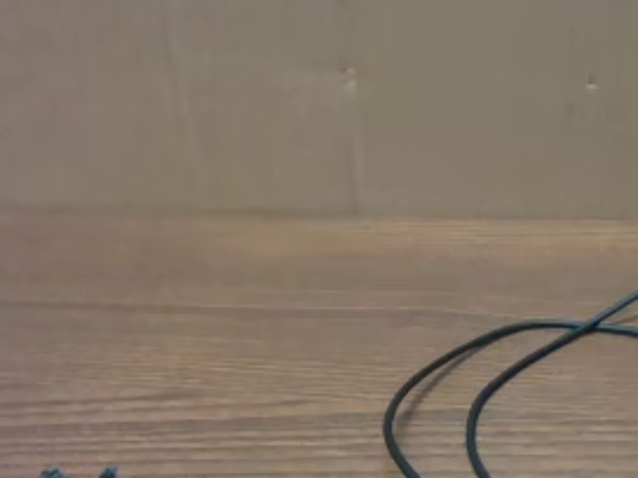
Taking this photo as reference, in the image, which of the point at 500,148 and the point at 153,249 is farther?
the point at 153,249

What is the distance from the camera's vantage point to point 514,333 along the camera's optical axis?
0.466m

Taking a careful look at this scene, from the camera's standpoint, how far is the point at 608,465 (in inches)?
13.83

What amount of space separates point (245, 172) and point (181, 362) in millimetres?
237

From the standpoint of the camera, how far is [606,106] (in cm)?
56.7

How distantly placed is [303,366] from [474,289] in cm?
13.8

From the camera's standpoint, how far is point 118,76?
68.4 centimetres

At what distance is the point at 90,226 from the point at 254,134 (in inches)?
6.48

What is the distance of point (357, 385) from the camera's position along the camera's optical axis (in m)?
0.440

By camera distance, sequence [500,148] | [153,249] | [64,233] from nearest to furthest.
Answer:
1. [500,148]
2. [153,249]
3. [64,233]

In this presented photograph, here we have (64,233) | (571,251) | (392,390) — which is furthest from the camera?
(64,233)

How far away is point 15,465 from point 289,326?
0.557ft

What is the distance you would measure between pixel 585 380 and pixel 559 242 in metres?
0.185

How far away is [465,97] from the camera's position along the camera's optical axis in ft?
1.966

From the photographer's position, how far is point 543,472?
0.354m

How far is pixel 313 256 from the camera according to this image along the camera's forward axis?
1.984ft

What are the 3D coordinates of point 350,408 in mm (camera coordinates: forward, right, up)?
(423, 19, -93)

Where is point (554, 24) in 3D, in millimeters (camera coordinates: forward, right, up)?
(556, 178, 164)

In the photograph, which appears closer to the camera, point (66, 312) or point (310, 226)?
point (66, 312)

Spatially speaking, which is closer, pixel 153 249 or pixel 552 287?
pixel 552 287

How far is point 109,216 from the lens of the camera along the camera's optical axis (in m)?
0.723

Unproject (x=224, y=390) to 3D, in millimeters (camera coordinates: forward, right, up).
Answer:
(454, -51, -86)

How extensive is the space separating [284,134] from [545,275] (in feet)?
0.835
